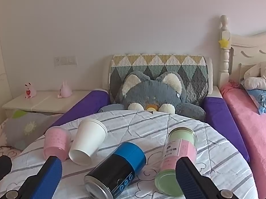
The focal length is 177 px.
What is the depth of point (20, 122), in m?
1.199
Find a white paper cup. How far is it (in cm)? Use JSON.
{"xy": [88, 142], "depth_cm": 36.8}
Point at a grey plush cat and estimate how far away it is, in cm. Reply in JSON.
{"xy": [156, 95], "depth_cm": 98.8}
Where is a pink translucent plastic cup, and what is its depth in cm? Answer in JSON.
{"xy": [56, 143], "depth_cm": 36.8}
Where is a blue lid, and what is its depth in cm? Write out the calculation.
Pixel: (131, 156)
Opposite edges: (120, 144), (143, 166)
Size in pixels = √((143 − 120)² + (166 − 144)²) = 32 px
Physical size ≈ 6.0 cm
Depth = focal length × physical size / size in pixels = 177 × 6.0 / 32 = 33.2 cm
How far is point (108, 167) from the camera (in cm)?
28.1
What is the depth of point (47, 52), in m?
1.508
